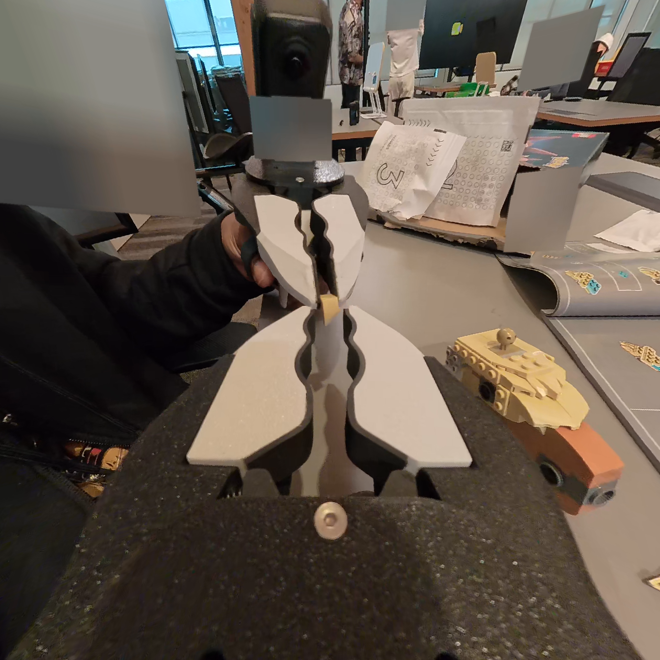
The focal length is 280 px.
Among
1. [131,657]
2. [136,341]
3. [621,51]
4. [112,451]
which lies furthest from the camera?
[621,51]

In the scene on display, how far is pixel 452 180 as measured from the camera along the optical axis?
38.0 cm

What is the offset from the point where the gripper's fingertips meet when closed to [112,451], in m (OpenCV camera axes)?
(-0.169, 0.104, 0.072)

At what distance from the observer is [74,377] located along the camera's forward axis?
0.20 metres

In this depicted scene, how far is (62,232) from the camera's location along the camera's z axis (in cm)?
28.5

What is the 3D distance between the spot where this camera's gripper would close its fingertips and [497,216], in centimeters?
35.7

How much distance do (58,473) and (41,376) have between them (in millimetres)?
64

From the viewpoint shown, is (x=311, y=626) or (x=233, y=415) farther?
(x=233, y=415)

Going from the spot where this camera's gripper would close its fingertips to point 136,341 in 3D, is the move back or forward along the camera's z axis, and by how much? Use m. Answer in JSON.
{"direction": "forward", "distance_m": 0.161}

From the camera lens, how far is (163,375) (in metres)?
0.30

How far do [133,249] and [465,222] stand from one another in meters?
2.79

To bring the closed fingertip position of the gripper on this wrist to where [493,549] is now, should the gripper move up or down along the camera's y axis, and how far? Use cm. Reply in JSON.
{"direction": "down", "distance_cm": 4.6}

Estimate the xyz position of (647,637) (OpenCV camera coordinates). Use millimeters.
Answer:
(132, 127, 115)

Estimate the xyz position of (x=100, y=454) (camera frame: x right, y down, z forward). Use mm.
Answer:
(-173, 94, 209)

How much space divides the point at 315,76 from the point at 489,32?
3.79 metres

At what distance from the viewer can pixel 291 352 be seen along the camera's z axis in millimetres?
96

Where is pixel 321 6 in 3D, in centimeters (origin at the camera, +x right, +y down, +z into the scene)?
(-0.5, -17.4, 14.9)

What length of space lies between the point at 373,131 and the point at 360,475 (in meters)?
1.93

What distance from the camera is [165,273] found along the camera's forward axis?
0.28 metres

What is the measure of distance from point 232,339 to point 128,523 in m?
0.36

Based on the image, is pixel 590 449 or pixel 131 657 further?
pixel 590 449

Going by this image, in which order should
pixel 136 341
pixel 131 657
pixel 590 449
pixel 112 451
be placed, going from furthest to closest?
pixel 136 341
pixel 112 451
pixel 590 449
pixel 131 657

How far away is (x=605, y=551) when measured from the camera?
0.442 ft

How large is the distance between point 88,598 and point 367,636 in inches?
1.69

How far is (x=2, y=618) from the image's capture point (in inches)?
5.33

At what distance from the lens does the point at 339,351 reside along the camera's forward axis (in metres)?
0.24

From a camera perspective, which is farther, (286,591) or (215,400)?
(215,400)
